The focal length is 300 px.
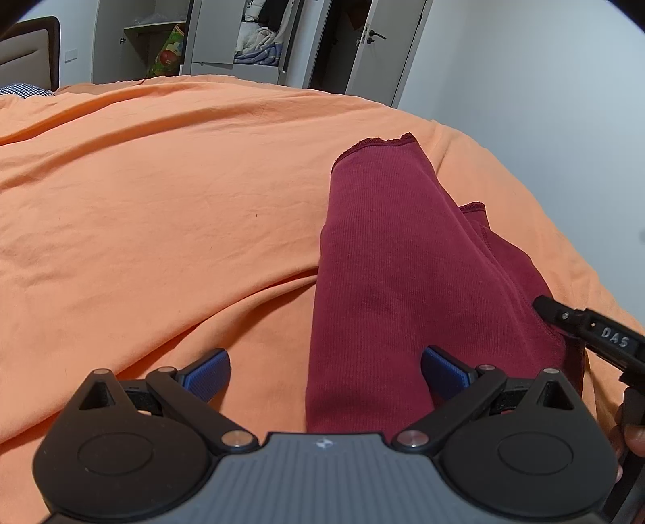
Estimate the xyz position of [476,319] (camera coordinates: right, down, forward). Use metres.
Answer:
(0.089, 0.024, 0.159)

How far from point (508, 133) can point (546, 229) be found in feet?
5.311

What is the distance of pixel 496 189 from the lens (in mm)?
450

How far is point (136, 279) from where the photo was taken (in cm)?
16.5

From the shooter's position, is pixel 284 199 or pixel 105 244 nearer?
pixel 105 244

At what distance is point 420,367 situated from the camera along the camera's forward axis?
13.6cm

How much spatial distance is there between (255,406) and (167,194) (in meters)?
0.201

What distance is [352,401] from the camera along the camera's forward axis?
120mm

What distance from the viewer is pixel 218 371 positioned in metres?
0.123

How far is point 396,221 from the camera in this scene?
0.181 m

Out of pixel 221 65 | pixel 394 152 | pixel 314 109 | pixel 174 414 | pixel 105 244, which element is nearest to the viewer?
pixel 174 414

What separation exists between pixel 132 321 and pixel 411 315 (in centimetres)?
15.5

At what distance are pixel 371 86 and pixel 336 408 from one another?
8.168ft

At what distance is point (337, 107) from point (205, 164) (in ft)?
1.290

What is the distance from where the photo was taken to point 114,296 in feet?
0.499

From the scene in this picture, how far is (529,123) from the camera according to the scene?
1.300m

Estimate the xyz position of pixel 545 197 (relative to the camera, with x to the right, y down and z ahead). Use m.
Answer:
(1.185, -0.440, 1.255)

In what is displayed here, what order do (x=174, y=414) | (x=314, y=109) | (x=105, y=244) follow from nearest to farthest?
1. (x=174, y=414)
2. (x=105, y=244)
3. (x=314, y=109)

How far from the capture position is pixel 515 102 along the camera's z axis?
1.381 meters

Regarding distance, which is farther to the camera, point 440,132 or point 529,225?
point 440,132

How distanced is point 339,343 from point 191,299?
0.295 feet

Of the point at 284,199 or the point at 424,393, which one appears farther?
the point at 284,199

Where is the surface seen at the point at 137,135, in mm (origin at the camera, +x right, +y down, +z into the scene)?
(-252, -192, 310)
